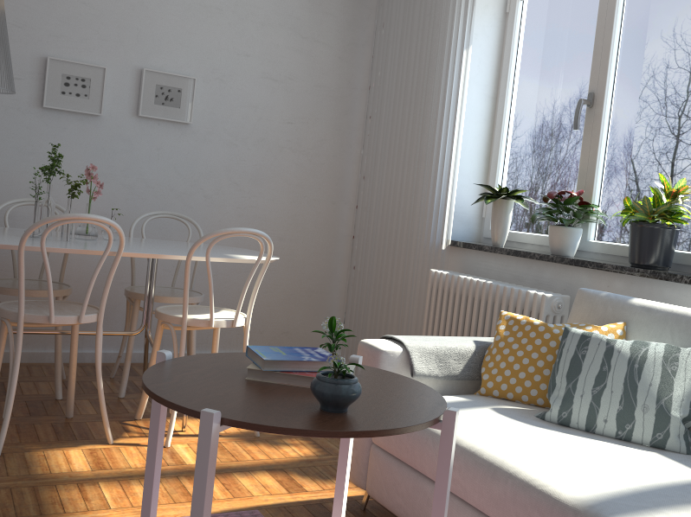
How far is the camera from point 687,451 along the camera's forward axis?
214cm

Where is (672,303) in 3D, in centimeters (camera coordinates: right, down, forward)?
(123, 17, 288)

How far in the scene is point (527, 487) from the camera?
6.20ft

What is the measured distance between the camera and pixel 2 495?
2506mm

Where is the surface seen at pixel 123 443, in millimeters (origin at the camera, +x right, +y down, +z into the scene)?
(-900, 749, 3135)

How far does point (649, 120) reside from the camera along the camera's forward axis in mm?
3341

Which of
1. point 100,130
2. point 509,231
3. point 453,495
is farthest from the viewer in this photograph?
point 100,130

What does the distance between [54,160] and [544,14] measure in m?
2.54

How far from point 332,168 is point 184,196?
1.01 metres

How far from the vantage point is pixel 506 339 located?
2.68m

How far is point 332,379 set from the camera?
1.38 metres

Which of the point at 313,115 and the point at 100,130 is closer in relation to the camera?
the point at 100,130

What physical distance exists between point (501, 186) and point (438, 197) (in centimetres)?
37

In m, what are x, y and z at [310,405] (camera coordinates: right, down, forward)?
(-0.07, 0.27, 1.44)

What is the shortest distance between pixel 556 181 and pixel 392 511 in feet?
6.74

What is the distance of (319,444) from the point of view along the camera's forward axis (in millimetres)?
3385

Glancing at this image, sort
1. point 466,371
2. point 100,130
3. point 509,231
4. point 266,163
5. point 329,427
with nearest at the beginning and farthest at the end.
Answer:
point 329,427 < point 466,371 < point 509,231 < point 100,130 < point 266,163

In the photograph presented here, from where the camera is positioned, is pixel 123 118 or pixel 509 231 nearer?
pixel 509 231

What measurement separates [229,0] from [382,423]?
3.79 meters

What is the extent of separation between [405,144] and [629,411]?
2.55 metres

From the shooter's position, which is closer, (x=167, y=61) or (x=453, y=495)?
(x=453, y=495)

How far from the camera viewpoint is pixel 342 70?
4992 millimetres

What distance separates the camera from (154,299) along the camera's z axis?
3776mm
